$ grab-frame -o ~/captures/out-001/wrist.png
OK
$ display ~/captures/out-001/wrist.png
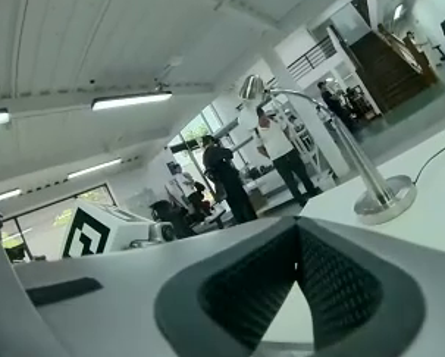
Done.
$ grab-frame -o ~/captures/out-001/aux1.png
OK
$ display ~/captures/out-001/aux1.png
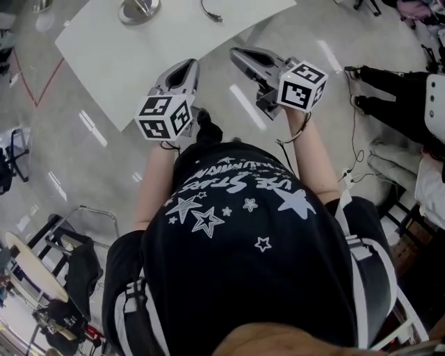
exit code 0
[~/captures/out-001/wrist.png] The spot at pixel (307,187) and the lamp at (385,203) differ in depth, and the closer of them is the lamp at (385,203).
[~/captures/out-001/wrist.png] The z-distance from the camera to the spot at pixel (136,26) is 2.1 m.
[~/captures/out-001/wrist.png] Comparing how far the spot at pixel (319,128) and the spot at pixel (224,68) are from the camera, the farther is the spot at pixel (224,68).
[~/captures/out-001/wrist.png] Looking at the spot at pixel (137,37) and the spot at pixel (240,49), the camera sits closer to the spot at pixel (137,37).
